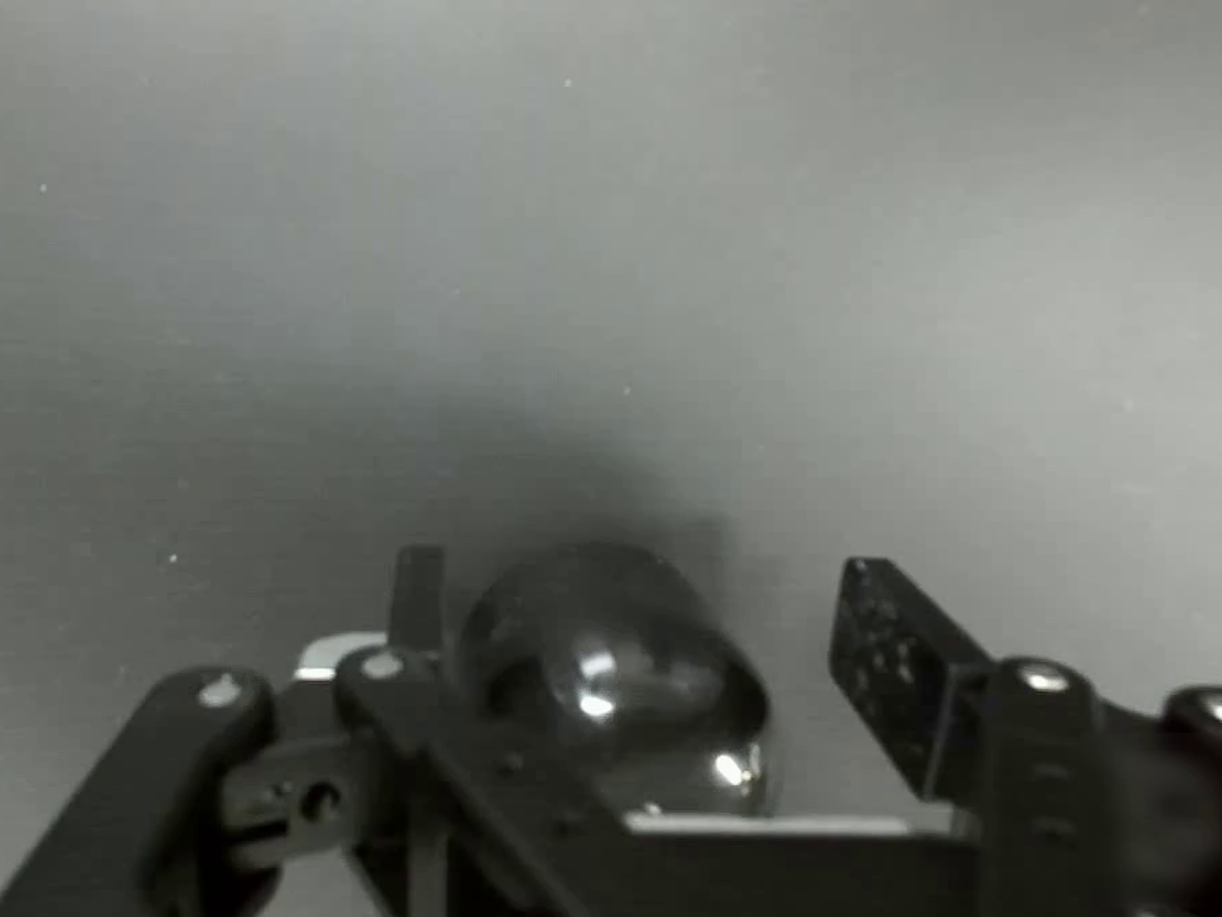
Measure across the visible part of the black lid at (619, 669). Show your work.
Real span ≈ 5.9 cm
Endpoints: (495, 579), (764, 775)
Span in pixels = √((764 − 495)² + (775 − 579)²) = 333 px
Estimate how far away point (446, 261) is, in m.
0.179
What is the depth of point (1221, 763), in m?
0.109
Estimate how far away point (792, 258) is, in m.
0.181
